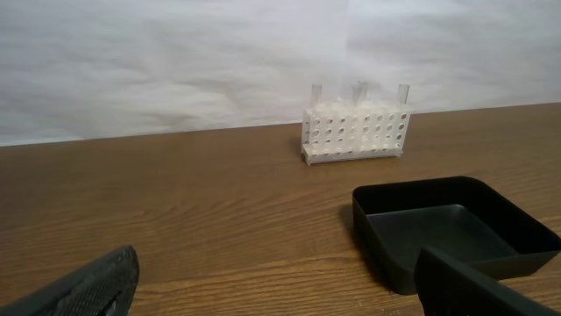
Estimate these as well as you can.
the rack @ column 356, row 132 along-axis offset from fingertips (inches): 15.3
side offset from the gripper to the rack @ column 356, row 132 (inches): right: 5.0
